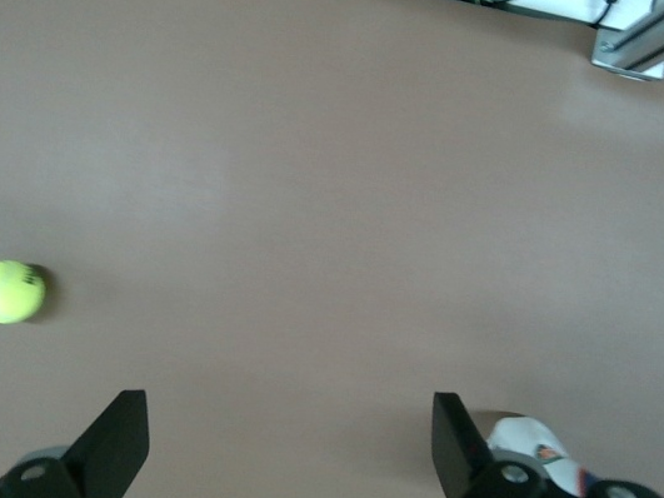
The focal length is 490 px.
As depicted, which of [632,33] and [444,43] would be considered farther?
[444,43]

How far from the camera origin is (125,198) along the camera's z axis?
0.551 metres

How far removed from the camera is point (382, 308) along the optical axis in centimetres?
55.5

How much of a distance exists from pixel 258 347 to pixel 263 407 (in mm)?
69

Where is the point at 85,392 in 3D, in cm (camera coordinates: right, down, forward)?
(-28.6, 16.6, 55.6)

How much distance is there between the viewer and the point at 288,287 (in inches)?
21.80

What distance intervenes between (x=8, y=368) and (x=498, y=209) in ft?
1.955

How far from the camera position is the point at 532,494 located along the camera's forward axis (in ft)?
0.328

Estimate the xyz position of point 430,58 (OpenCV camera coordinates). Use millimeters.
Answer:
(112, -217, 548)

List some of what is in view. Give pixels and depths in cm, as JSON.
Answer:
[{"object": "ball", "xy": [3, 292], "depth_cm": 49.7}, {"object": "can", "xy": [533, 447], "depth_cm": 49.1}]

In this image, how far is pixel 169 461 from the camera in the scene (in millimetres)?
558

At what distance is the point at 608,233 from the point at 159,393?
54.5 centimetres

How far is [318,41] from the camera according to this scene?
0.547 meters

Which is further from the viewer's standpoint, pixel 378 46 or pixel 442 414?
pixel 378 46

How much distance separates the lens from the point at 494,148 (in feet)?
1.805

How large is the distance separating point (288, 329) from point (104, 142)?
304 mm

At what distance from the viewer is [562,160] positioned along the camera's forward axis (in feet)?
1.808

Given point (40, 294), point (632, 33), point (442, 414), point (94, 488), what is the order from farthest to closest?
point (40, 294), point (632, 33), point (442, 414), point (94, 488)
